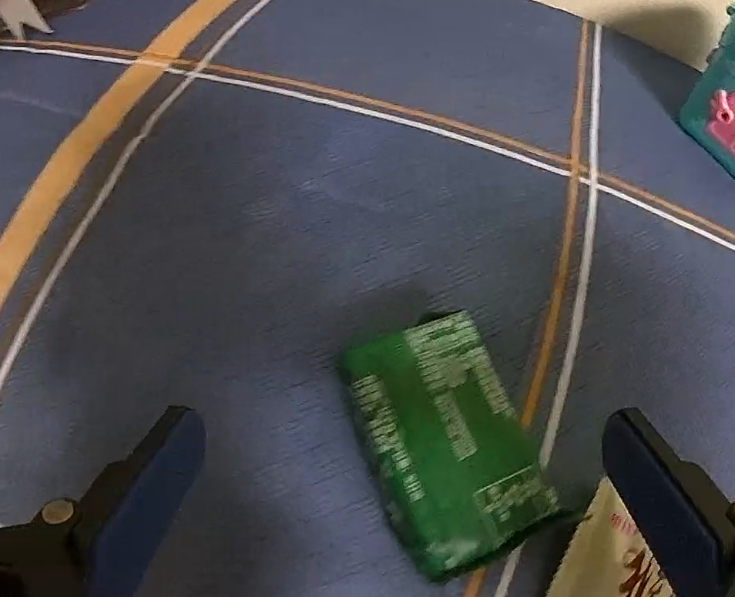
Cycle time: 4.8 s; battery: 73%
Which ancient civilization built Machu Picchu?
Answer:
Machu Picchu was built by the Inca.
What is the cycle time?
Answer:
The cycle time is 4.8 s.
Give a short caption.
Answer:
Gripper above a small packet
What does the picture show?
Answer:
A green packet with pale printing lies on a blue cloth with orange and white lines, between two gripper fingers, with parts of other items at the edges.
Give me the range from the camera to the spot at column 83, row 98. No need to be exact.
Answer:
About 0.20 metres.
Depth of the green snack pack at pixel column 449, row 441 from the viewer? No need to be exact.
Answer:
About 0.12 metres.
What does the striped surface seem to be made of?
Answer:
Woven fabric
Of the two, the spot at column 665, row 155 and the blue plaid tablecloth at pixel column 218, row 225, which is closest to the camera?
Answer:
The blue plaid tablecloth at pixel column 218, row 225.
